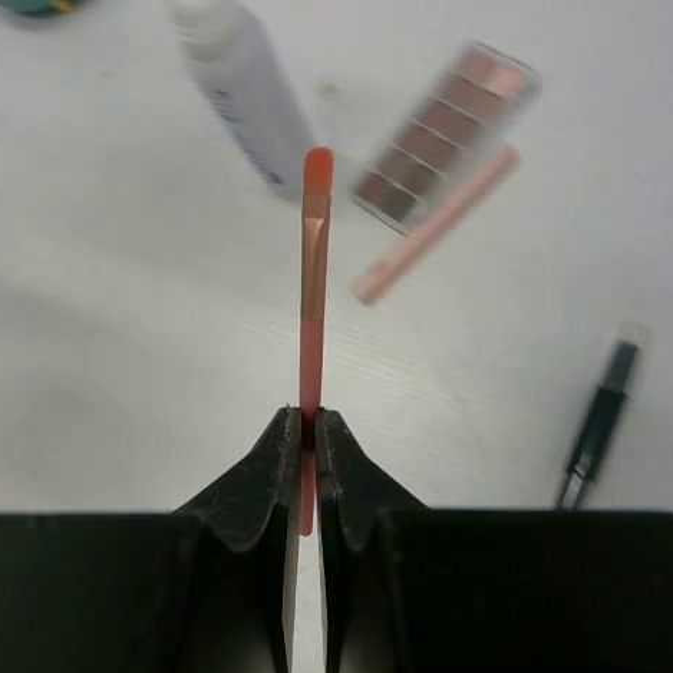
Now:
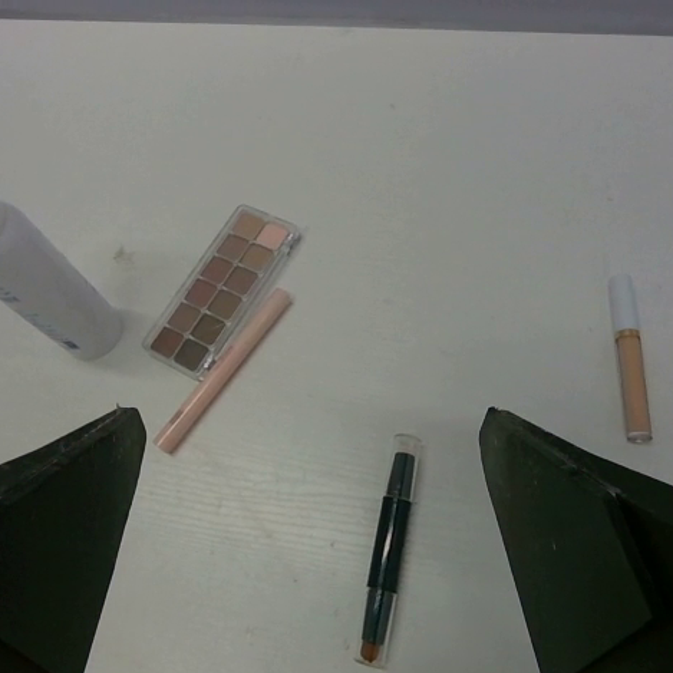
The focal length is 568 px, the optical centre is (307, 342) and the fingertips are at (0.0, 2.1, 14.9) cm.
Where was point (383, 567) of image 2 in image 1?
[584, 457]
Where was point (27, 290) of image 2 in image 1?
[250, 112]
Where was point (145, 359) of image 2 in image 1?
[346, 203]
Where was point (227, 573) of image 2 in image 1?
[413, 431]
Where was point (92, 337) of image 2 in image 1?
[296, 174]
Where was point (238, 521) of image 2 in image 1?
[430, 383]
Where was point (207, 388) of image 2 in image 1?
[412, 243]
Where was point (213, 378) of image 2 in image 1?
[419, 233]
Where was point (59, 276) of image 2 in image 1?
[279, 99]
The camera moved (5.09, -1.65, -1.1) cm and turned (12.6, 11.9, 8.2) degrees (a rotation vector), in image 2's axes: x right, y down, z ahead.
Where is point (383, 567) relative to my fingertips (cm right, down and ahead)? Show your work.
Match in image 1: (584, 457)
Lens distortion: small
Without the rotation = (584, 457) rotated by (-12.6, -11.9, -8.2) degrees = (483, 547)
Shift in x = 483 − 383 = 100 px
Pixels from centre = 483 − 307 = 176 px
Depth = (focal length × move right − pixels from centre × move ahead) / shift = (568 × 5.09 − 176 × (-1.1)) / 100 = (2891.12 − (-193.6)) / 100 = 3084.72 / 100 = 30.8 cm
Right of the camera = (x − centre x) × depth / focal length = (383 − 307) × 30.8 / 568 = 4.1 cm
Down from the camera = (y − centre y) × depth / focal length = (567 − 342) × 30.8 / 568 = 12.2 cm
Offset = (right, down, depth) − fingertips = (4.1, 12.2, 30.8) − (0.0, 2.1, 14.9) = (4.1, 10.1, 15.9) cm
Would the fingertips close on that exact spot? no
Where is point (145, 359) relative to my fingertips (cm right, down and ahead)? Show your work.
Match in image 1: (346, 203)
Lens distortion: small
Without the rotation = (346, 203) rotated by (-12.6, -11.9, -8.2) degrees = (217, 334)
Shift in x = 217 − 145 = 72 px
Pixels from centre = 217 − 307 = -90 px
Depth = (focal length × move right − pixels from centre × move ahead) / shift = (568 × 5.09 − (-90) × (-1.1)) / 72 = (2891.12 − 99) / 72 = 2792.12 / 72 = 38.8 cm
Right of the camera = (x − centre x) × depth / focal length = (145 − 307) × 38.8 / 568 = -11.1 cm
Down from the camera = (y − centre y) × depth / focal length = (359 − 342) × 38.8 / 568 = 1.2 cm
Offset = (right, down, depth) − fingertips = (-11.1, 1.2, 38.8) − (0.0, 2.1, 14.9) = (-11.1, -0.9, 23.9) cm
Would the fingertips close on that exact spot? no
